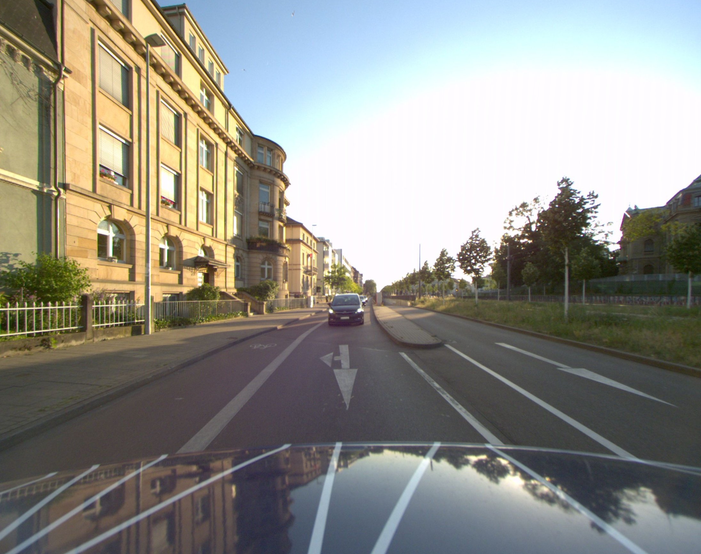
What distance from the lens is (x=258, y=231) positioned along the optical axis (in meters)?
27.4

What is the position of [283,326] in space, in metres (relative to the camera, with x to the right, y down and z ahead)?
(-3.55, 2.60, 15.11)

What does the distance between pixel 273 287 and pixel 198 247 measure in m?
5.95

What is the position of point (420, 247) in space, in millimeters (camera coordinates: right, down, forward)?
(11410, -4676, 48753)

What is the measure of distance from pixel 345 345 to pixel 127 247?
1199cm

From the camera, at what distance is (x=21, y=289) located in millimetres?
8592

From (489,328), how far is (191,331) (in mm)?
12718

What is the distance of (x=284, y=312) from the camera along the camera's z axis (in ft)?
80.3

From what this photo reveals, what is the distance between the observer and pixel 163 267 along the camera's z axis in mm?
17958

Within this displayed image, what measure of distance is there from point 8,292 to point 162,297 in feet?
22.3

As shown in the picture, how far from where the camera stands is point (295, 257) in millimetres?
46004

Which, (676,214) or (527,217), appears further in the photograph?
(527,217)

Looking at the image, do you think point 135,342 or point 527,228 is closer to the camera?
point 135,342

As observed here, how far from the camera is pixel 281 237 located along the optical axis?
30991 mm

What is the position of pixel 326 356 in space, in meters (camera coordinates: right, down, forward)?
(-0.67, 2.16, 7.72)

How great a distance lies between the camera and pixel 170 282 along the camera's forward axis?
1633cm

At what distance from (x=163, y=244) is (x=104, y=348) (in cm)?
1217

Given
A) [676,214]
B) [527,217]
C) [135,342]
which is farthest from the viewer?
[527,217]

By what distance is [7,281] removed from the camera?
28.9 ft

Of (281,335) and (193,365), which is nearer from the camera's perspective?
(193,365)

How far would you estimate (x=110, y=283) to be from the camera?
1239cm

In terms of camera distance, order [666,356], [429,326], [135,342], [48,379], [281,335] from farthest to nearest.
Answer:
[429,326]
[281,335]
[135,342]
[666,356]
[48,379]

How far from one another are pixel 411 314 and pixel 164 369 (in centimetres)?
1814
